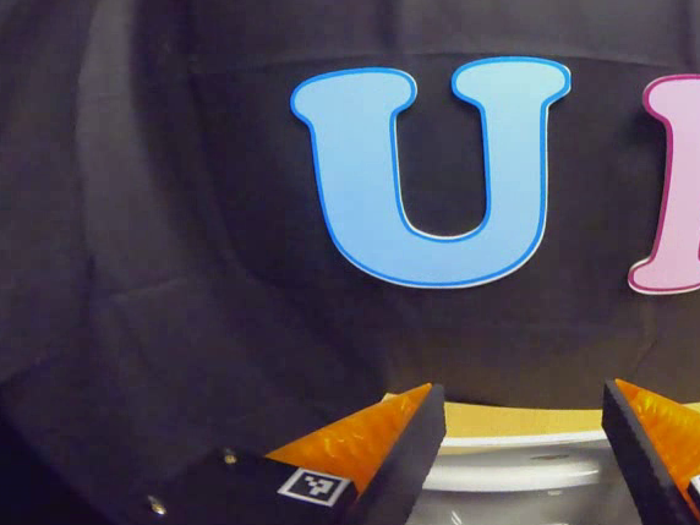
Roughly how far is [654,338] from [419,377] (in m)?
0.38

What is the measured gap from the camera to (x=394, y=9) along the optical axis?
0.37m

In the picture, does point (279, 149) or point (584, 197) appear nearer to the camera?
point (584, 197)

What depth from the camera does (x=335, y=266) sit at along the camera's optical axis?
56.0 cm

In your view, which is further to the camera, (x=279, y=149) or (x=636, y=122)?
(x=279, y=149)

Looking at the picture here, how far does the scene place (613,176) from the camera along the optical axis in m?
0.35

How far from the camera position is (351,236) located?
0.52 meters

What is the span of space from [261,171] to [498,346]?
439mm

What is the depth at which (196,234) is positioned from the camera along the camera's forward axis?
0.64 m

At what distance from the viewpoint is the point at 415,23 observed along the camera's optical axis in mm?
370

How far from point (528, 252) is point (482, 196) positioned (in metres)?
0.10

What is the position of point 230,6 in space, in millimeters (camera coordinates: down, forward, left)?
(-394, 456, 231)

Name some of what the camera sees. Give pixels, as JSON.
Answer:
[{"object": "bin", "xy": [520, 476]}]

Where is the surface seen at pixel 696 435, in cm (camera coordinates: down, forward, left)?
(6.4, 7.0, -8.8)

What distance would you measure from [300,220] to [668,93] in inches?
19.81

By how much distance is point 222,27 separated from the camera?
1.554 ft

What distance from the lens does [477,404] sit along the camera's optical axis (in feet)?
2.10

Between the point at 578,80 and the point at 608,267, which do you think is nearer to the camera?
the point at 578,80
